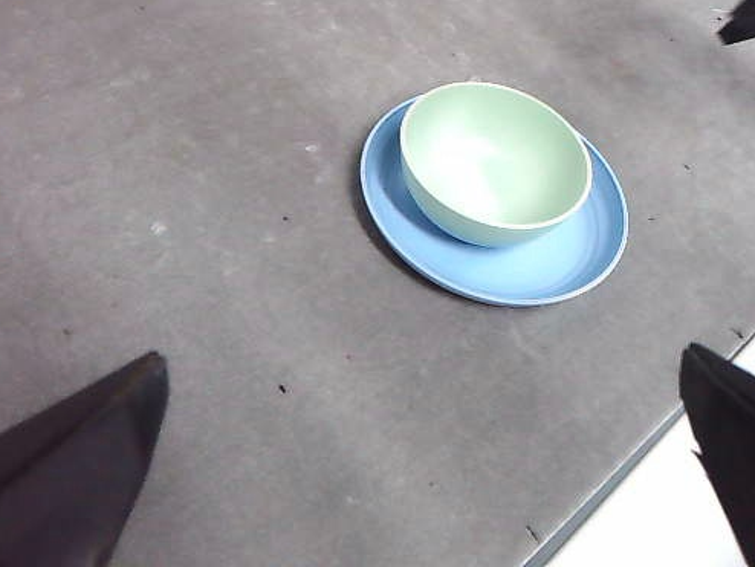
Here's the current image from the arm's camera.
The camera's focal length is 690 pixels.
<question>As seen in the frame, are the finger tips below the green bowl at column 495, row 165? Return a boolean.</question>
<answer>True.</answer>
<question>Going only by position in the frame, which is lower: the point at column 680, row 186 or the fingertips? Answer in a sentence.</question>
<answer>In the frame, the fingertips appear lower than the point at column 680, row 186.</answer>
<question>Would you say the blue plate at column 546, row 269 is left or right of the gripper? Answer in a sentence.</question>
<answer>Relative to my fingers, the blue plate at column 546, row 269 is on my right.</answer>
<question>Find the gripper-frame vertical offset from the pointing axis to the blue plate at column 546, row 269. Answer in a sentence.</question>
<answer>The gripper's vertical error to the blue plate at column 546, row 269, expressed in its own frame, is 14.6 cm down.</answer>
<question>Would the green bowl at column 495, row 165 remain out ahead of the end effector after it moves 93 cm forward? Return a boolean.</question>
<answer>False</answer>
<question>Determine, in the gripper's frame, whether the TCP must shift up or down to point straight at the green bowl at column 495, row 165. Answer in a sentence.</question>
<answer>To aim directly at the green bowl at column 495, row 165, the end effector must shift, in its own frame, down.</answer>
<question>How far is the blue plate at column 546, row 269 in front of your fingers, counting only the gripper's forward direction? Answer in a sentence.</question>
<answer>The approach-axis offset between the TCP and the blue plate at column 546, row 269 is 33.6 cm.</answer>
